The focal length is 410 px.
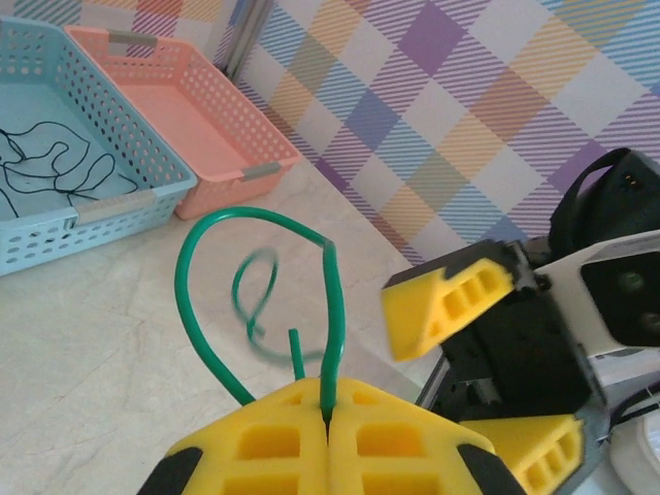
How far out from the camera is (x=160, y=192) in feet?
1.357

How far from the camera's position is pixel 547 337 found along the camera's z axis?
7.73 inches

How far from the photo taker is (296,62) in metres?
0.837

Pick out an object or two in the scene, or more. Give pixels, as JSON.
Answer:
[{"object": "green cable", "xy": [337, 310]}]

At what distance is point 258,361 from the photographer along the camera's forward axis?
447mm

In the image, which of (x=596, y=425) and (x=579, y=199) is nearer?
(x=596, y=425)

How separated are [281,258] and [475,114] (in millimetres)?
422

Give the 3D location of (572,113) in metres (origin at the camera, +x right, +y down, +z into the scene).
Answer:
(0.386, -0.209, 0.622)

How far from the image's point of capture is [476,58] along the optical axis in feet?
2.186

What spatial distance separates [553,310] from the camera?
193 mm

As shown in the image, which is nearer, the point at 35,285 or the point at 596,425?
the point at 596,425

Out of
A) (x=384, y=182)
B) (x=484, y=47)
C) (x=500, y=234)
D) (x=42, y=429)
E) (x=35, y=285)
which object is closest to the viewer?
(x=42, y=429)

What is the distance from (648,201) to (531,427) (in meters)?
0.136

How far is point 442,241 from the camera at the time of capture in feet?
2.609

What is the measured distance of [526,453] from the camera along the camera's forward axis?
0.167 m

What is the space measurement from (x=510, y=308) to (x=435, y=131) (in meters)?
0.596

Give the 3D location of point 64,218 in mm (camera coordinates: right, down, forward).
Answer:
(-217, -26, 336)

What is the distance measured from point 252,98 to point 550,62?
1.965 feet
